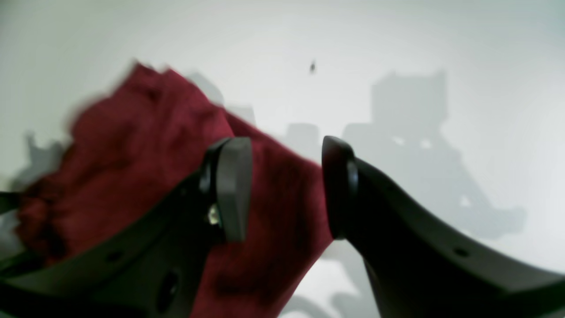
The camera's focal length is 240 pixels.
Question: At what distance from the camera does the spot at (x=308, y=18) appear, in mm? Return JSON.
Answer: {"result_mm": 175}

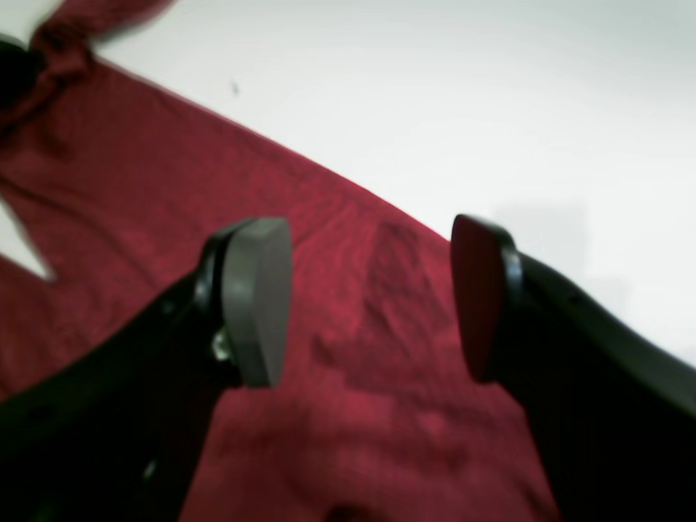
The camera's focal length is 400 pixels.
Question: At what distance from the camera does the spot at (x=489, y=48) appear, in mm? Return JSON.
Answer: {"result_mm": 228}

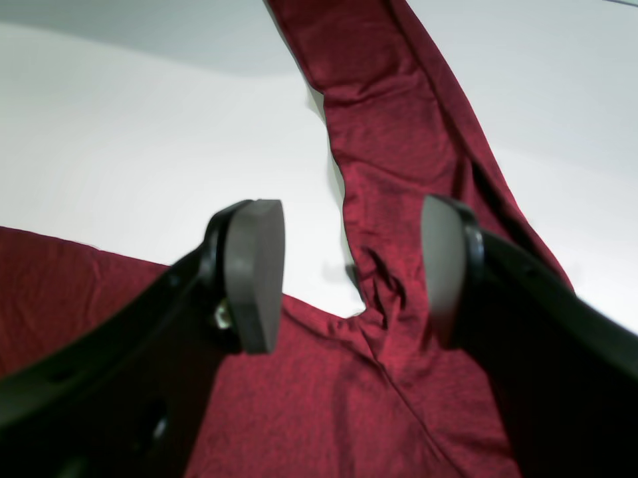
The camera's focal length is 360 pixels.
Question: At what distance from the camera does the spot at (x=236, y=332) appear, in mm? Return JSON.
Answer: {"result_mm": 91}

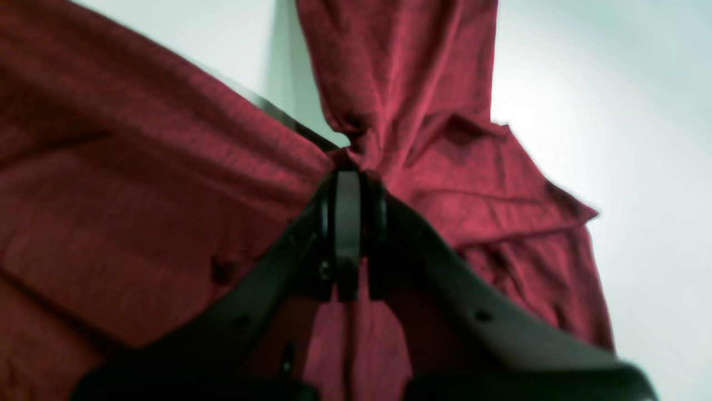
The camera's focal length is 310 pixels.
Question: At what distance from the camera does the spot at (x=613, y=74) appear, in mm? Return JSON.
Answer: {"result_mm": 215}

